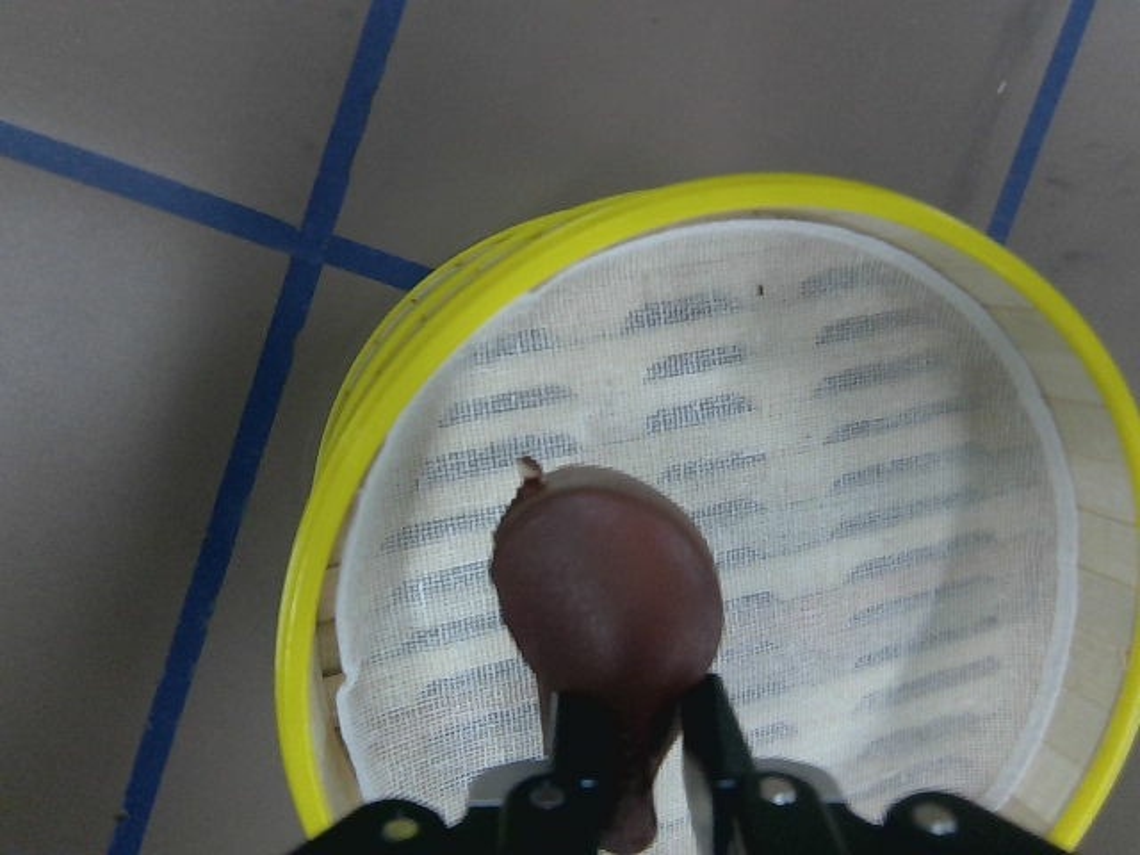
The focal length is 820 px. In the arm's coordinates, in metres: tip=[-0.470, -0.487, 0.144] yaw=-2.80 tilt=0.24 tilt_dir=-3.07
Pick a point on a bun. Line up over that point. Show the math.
Bun: pixel (606, 597)
Where the gripper would land: (638, 726)
Gap right in the picture ≈ -0.010 m
Gap up in the picture ≈ 0.032 m
Picture right, in the arm's axes = (cos(yaw), sin(yaw)) = (cos(-2.80), sin(-2.80)) = (-0.942, -0.335)
Picture up, in the arm's axes = (-sin(yaw), cos(yaw)) = (0.335, -0.942)
Move = gap right × picture right + gap up × picture up = -0.010 × (-0.942, -0.335) + 0.032 × (0.335, -0.942) = (0.020, -0.027) m
Target = tip + move = (-0.470, -0.487) + (0.020, -0.027) = (-0.450, -0.514) m
Distance to move = √(0.020² + (-0.027)²) = 0.034 m
Lined up to begin with (within 0.02 m)? 0.034 ≥ 0.02, so no
